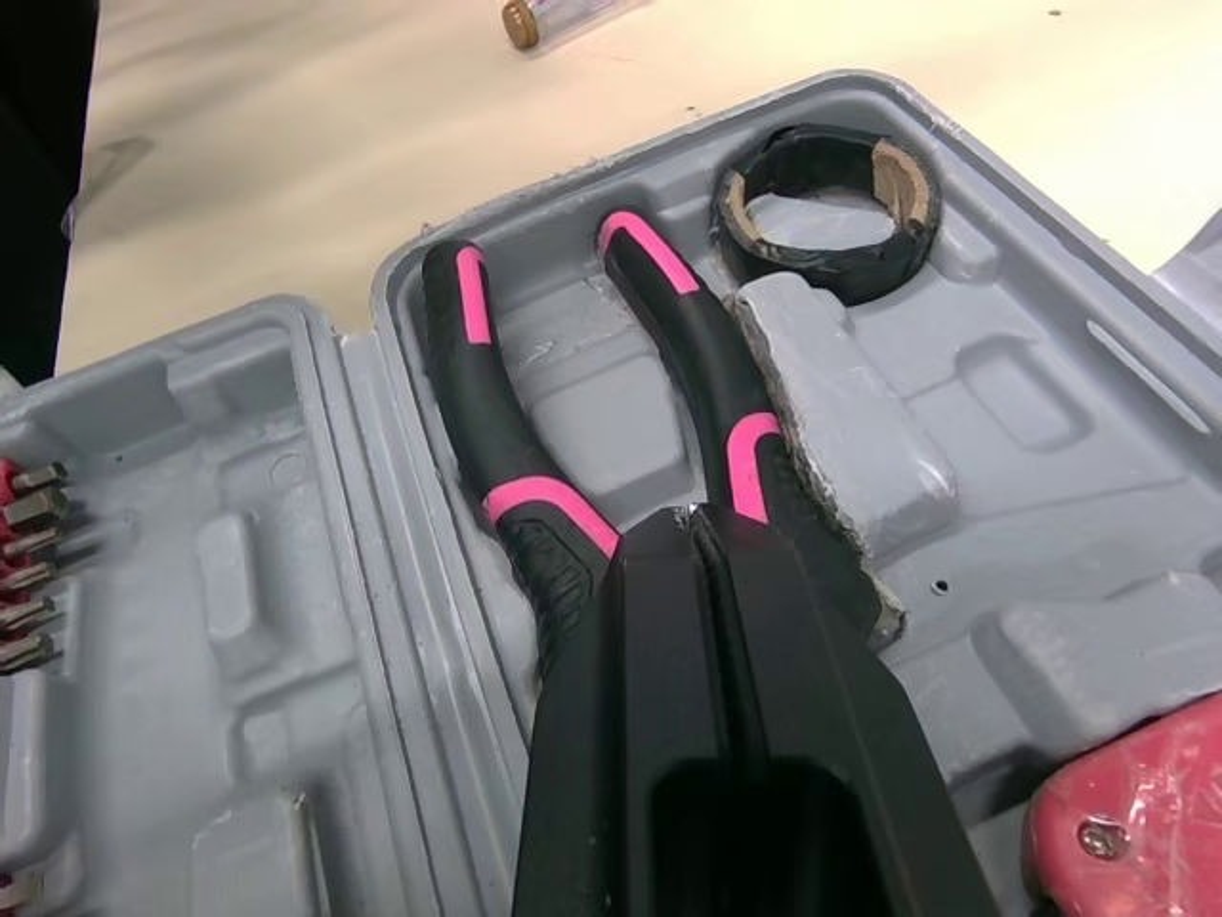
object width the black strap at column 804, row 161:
0.044 m
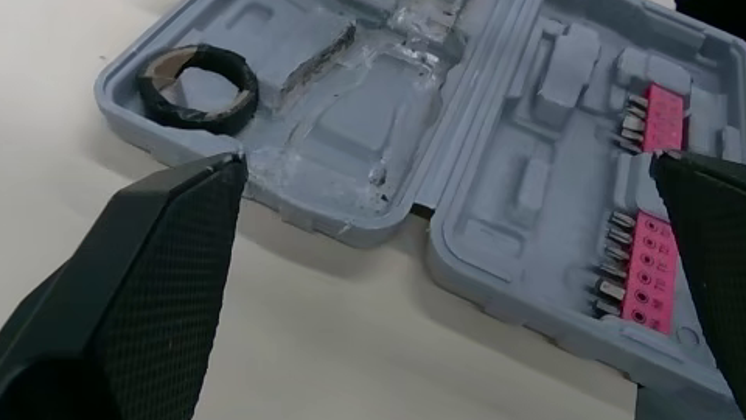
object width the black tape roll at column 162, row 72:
0.044 m
